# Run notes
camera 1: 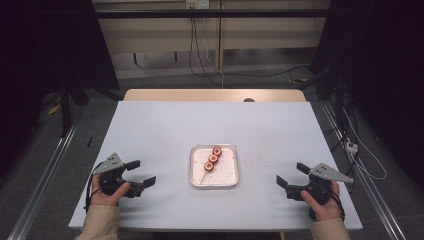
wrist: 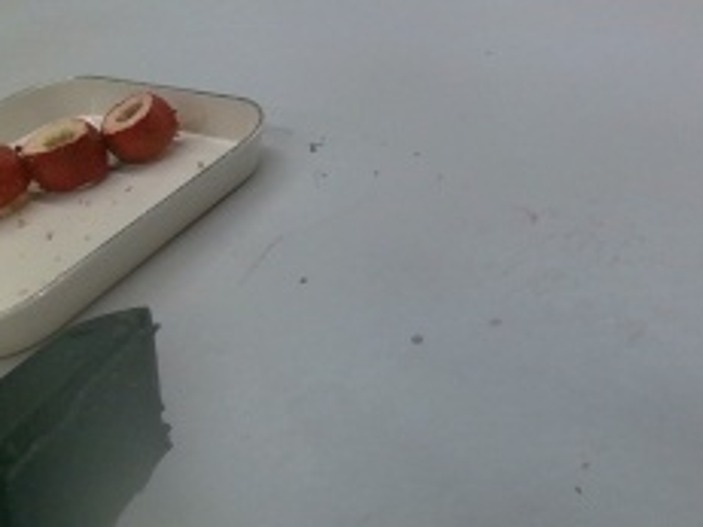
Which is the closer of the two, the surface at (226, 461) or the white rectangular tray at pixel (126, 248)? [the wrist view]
The surface at (226, 461).

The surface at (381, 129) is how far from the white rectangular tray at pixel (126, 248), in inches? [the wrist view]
4.6 in.

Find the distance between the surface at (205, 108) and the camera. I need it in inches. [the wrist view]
11.4 in.

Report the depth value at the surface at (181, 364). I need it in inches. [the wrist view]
7.4 in.

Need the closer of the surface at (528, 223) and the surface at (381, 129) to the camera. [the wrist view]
The surface at (528, 223).

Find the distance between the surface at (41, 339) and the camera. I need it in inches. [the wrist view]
8.0 in.

